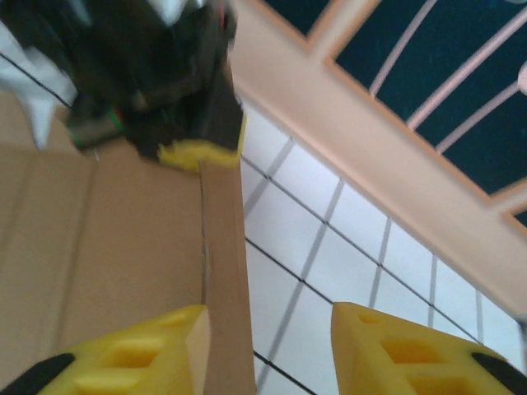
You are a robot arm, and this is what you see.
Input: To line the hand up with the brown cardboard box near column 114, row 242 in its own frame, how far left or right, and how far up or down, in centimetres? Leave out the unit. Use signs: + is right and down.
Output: (-14, 9)
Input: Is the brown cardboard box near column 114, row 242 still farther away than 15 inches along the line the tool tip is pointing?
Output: no
